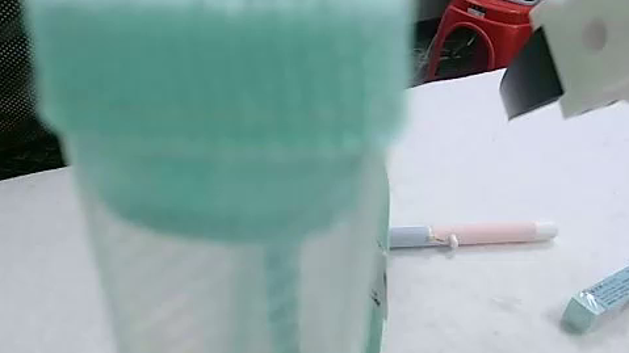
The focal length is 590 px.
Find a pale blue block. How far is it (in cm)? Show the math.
Pixel: (613, 293)
Edges: (602, 280), (620, 310)
Span in the image = √((620 - 602)² + (310 - 280)²) = 35 px
Real span ≈ 1.6 cm
Depth = focal length · real span / span in the image = 590 · 1.6 / 35 = 27.0 cm
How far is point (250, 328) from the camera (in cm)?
11.5
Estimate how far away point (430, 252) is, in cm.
31.7
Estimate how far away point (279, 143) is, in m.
0.10
